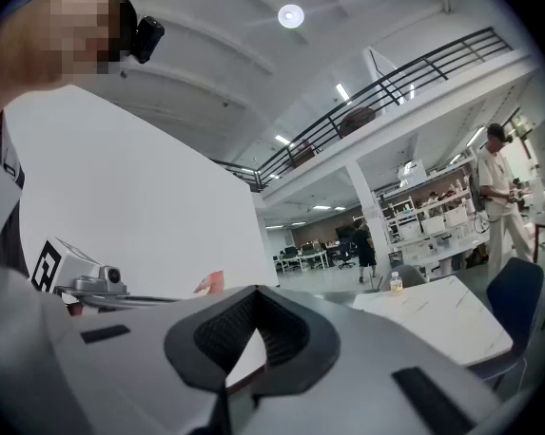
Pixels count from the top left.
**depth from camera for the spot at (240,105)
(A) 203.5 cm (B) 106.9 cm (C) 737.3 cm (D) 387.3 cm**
(D) 387.3 cm

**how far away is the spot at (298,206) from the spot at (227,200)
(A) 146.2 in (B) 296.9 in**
(A) 146.2 in

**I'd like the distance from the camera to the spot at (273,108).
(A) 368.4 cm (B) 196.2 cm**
(A) 368.4 cm

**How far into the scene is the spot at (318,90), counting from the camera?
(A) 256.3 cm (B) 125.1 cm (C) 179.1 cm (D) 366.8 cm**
(D) 366.8 cm

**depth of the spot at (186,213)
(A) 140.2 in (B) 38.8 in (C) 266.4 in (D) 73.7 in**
(B) 38.8 in

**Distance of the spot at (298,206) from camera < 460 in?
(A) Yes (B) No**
(A) Yes

